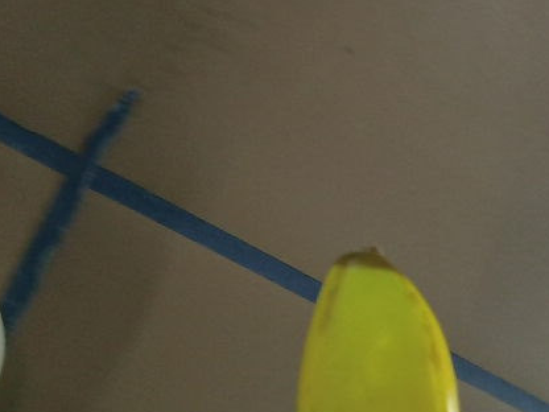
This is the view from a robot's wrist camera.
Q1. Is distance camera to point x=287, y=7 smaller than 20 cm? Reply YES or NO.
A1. NO.

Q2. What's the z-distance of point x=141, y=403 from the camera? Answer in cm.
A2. 26.9 cm.

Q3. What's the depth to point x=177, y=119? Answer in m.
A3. 0.278 m.

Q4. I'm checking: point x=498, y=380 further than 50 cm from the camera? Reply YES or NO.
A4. NO.

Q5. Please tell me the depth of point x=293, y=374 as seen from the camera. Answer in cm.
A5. 29.3 cm.

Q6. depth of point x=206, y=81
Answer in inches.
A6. 11.1 in.

